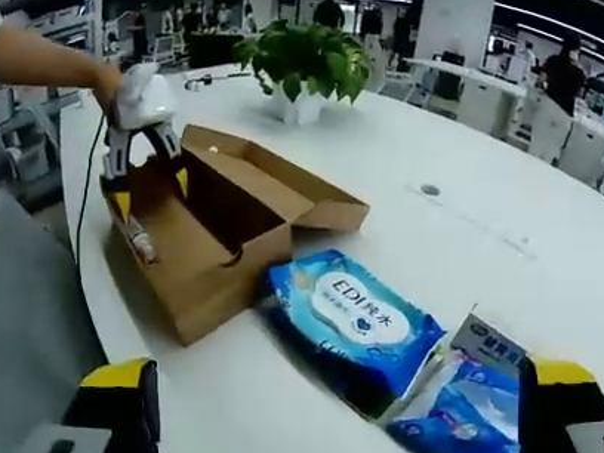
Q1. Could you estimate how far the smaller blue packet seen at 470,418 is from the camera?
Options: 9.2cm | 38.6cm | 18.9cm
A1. 18.9cm

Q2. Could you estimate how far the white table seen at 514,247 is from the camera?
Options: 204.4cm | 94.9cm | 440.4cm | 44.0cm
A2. 44.0cm

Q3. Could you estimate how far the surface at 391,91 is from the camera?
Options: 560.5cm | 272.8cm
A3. 272.8cm

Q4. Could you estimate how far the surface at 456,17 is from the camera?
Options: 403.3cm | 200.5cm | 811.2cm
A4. 403.3cm

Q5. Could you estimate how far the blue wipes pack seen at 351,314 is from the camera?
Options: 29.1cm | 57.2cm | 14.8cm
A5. 29.1cm

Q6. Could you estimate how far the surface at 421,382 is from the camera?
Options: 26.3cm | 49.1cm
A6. 26.3cm

